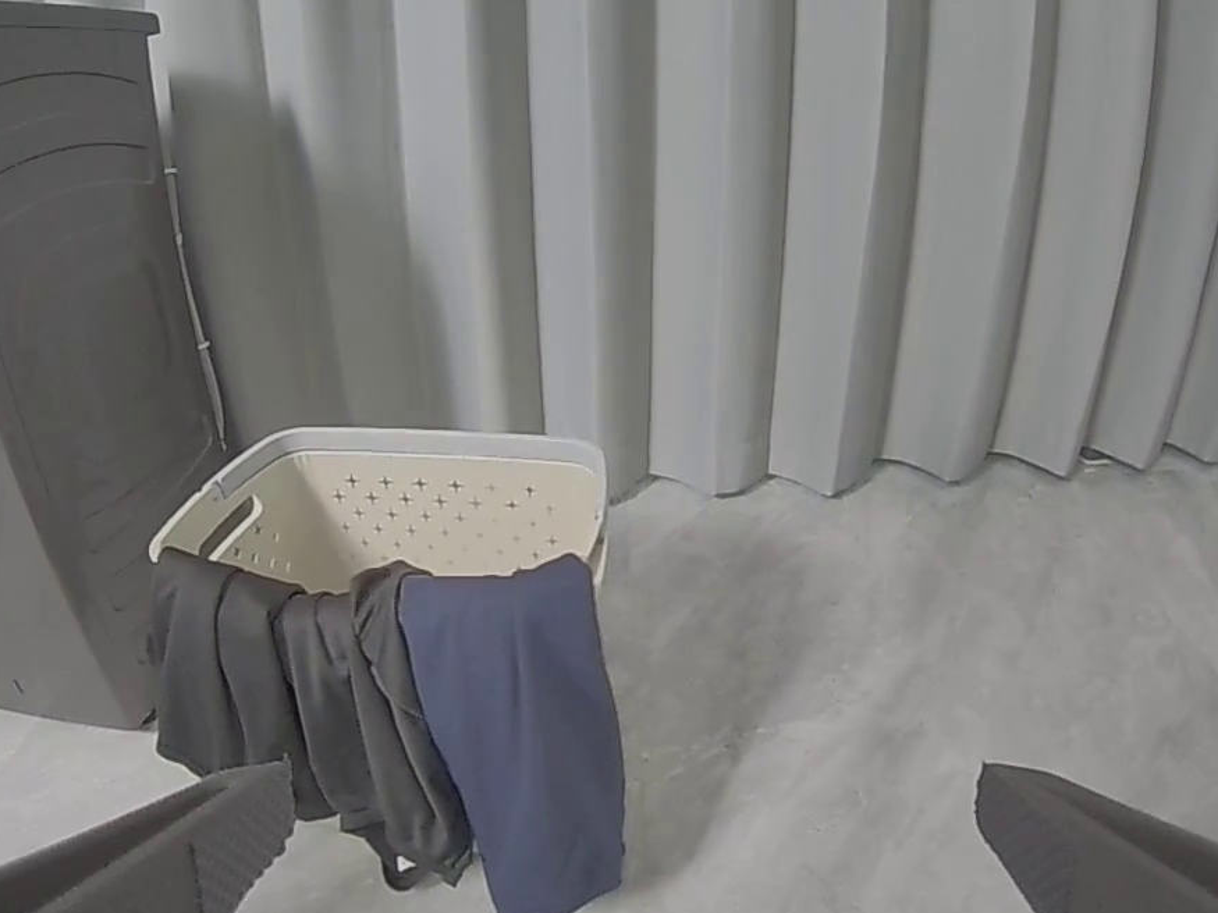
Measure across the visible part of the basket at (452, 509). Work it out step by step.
Real size ~ 40.7 cm
Endpoints: (180, 509), (604, 509)
Size in pixels = 604 - 180 = 424 px
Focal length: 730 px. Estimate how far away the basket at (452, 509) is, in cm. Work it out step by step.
Depth = focal length * real size / size in pixels = 730 * 40.7 / 424 = 70.1 cm
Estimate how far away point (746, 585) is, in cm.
103.6
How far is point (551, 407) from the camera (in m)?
1.222
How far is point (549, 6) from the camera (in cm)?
94.5
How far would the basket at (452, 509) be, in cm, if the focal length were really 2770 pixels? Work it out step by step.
Depth = focal length * real size / size in pixels = 2770 * 40.7 / 424 = 265.9 cm
